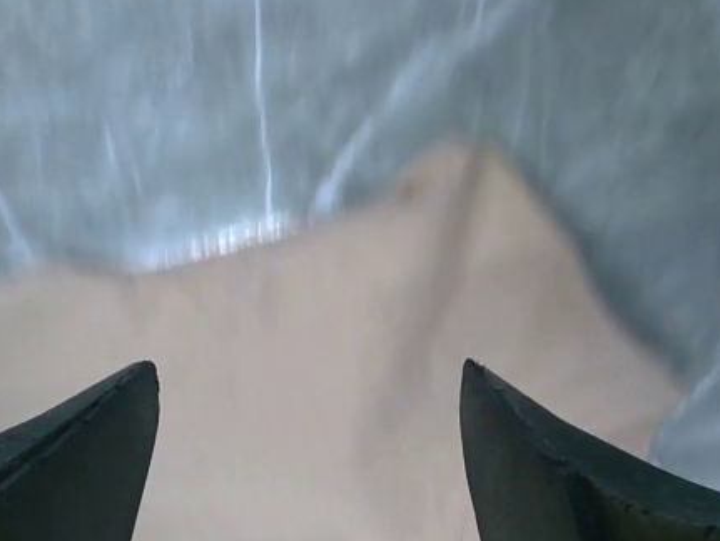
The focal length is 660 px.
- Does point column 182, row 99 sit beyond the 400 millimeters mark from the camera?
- No
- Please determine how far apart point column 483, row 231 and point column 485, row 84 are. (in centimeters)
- Approximately 6.1 centimeters
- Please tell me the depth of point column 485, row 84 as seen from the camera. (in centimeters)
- Approximately 28.1 centimeters
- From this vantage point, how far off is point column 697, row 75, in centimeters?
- Approximately 27.2 centimeters
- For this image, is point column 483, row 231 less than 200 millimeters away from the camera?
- No
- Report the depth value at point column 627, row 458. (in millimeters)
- Approximately 93 millimeters
